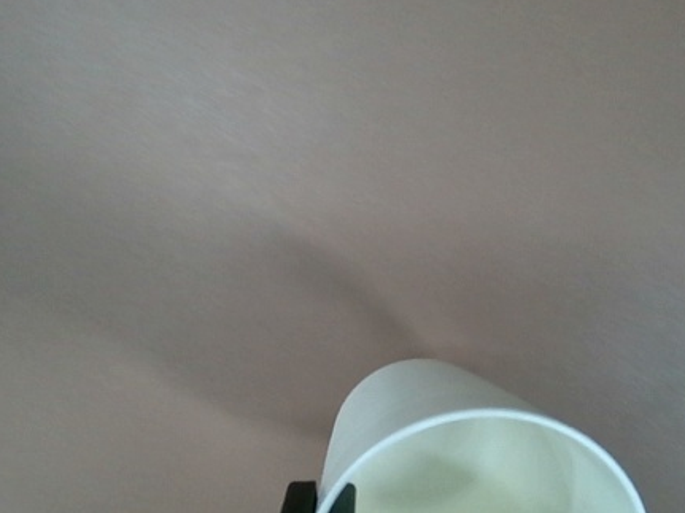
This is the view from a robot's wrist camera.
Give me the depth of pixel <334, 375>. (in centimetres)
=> 24.2 cm
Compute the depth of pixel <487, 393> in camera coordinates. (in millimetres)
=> 166 mm
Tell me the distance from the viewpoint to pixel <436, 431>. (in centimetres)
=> 22.3 cm
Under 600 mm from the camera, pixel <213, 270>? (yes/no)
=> Yes
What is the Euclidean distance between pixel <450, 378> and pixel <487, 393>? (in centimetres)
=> 2.6 cm
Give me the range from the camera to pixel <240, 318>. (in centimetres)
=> 24.2 cm
